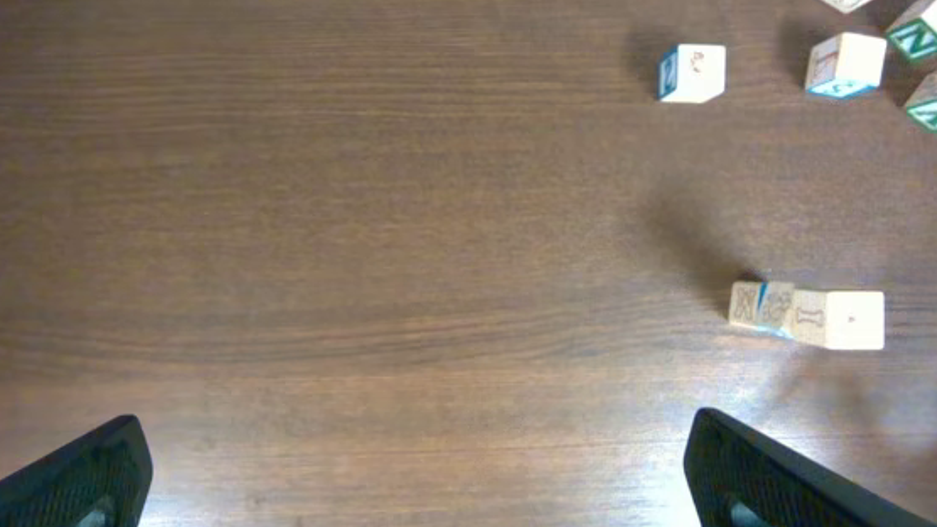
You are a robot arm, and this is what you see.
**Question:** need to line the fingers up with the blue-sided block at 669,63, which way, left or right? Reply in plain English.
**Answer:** Aligning the TCP with the blue-sided block at 669,63 requires a shift to the right.

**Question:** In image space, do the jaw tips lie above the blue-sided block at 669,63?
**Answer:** No.

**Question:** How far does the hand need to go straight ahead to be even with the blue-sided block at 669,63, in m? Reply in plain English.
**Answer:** Counting only the direction the gripper points, the blue-sided block at 669,63 is ahead of the jaw tips by 0.315 m.

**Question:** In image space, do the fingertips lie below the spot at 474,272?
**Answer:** Yes.

